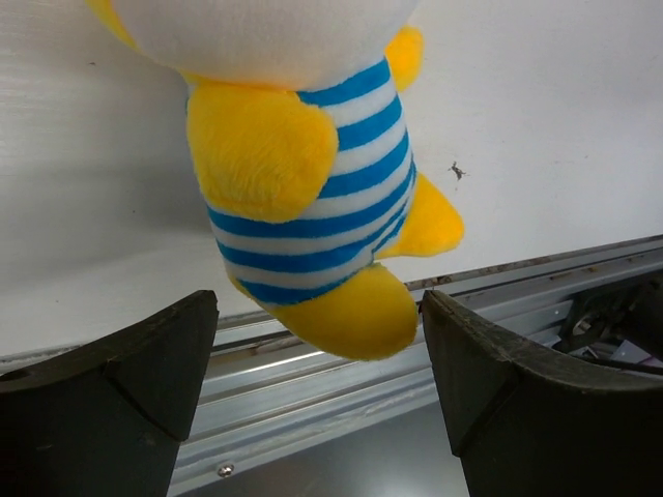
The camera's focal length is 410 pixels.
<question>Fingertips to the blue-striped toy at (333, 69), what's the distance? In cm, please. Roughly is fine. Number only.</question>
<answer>8</answer>
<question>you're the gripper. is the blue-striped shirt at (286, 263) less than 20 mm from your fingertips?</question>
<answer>no</answer>
